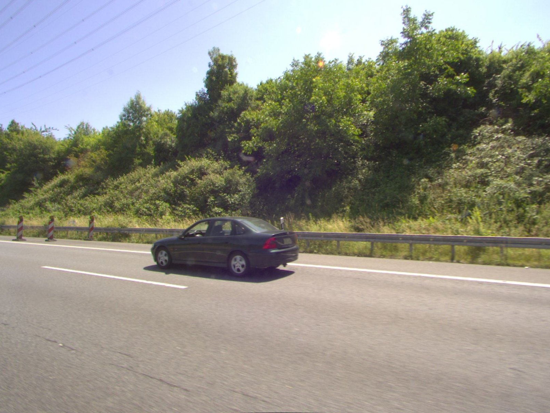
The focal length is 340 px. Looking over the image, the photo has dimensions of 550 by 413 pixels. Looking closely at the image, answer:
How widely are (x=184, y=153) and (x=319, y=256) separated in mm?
22536

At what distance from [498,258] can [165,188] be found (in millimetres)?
20631

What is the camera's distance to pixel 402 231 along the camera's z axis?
1354 cm

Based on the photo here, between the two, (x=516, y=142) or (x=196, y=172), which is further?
(x=196, y=172)

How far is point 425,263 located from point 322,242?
4.29 m

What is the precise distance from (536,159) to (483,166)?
1.95 m

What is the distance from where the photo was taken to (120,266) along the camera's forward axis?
984 centimetres

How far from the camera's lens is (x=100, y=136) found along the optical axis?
42.7 metres

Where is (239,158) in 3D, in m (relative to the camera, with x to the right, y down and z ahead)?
(-2.61, -3.43, 25.32)

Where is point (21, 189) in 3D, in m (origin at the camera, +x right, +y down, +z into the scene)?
(-31.55, -2.06, 42.51)

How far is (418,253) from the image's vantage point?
1156 centimetres

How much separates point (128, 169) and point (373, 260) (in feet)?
102

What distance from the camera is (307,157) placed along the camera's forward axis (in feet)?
62.1

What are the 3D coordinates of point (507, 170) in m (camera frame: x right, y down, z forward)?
(10.02, -1.49, 14.46)

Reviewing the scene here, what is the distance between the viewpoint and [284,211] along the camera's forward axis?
1959 centimetres

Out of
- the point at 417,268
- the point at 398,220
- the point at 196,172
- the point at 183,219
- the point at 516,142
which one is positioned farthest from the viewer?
the point at 196,172

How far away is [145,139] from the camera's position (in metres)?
35.1

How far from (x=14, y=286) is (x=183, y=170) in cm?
1762

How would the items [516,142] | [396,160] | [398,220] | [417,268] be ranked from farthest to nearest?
[396,160] > [516,142] > [398,220] > [417,268]

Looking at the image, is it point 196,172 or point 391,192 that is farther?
point 196,172

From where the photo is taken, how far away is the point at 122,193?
30.0 meters

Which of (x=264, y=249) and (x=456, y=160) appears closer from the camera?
(x=264, y=249)

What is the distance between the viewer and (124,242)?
18.7 metres
